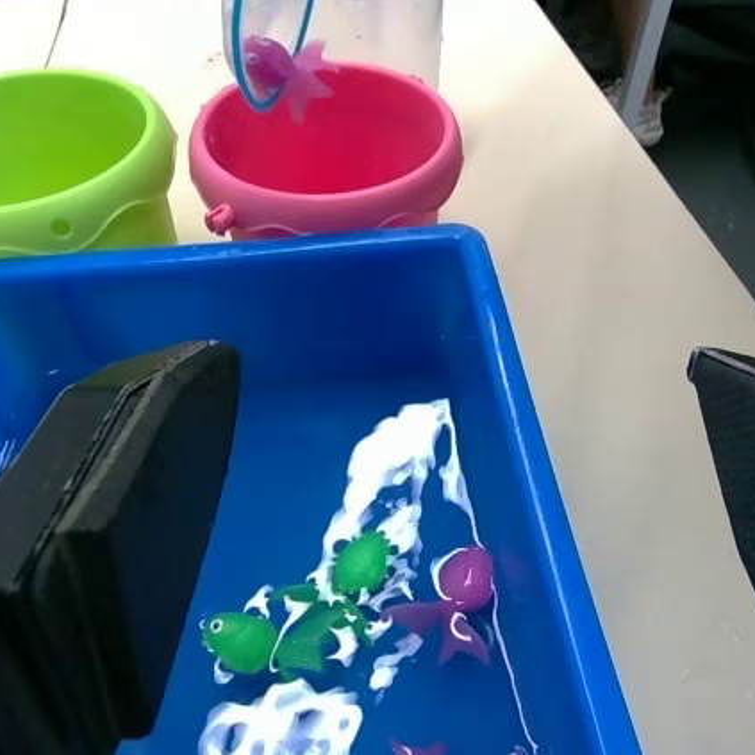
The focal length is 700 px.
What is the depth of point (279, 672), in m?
0.191
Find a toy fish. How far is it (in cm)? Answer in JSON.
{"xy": [273, 68], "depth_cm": 28.2}
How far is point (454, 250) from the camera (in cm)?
24.7
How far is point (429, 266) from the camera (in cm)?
25.0
